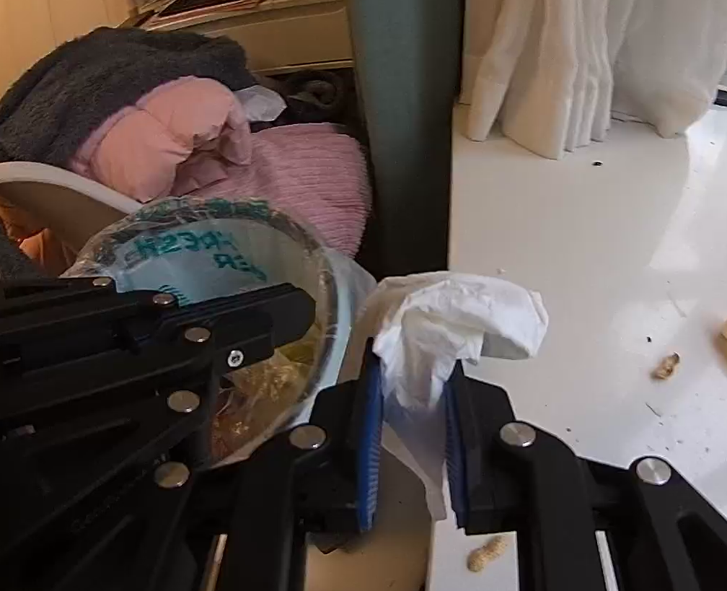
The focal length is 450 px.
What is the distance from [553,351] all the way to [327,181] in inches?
15.41

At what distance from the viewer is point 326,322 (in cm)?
27.1

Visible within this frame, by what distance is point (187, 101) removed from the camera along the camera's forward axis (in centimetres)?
41.6

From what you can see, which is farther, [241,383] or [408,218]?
[408,218]

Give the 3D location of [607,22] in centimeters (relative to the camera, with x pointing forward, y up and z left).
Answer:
(38.8, 31.9, -28.5)

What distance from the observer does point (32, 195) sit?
386mm

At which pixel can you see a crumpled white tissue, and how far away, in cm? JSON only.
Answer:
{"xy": [460, 328], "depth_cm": 10.5}

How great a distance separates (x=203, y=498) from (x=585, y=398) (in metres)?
0.314

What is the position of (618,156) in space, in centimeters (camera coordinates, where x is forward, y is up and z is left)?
(47.3, 17.2, -32.3)

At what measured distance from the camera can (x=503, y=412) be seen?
8.8 centimetres

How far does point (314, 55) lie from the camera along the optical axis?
70.3cm

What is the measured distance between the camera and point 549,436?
0.076m

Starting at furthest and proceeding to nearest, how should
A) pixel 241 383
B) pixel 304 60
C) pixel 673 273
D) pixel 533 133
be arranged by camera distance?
pixel 304 60, pixel 533 133, pixel 673 273, pixel 241 383

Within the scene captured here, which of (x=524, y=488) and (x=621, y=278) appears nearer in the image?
(x=524, y=488)

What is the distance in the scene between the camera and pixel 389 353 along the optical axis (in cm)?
10.5

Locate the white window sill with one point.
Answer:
(629, 260)

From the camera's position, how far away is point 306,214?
1.926 feet

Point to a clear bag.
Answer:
[240, 252]

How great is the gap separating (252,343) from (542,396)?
262 millimetres

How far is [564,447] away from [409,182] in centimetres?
63.8
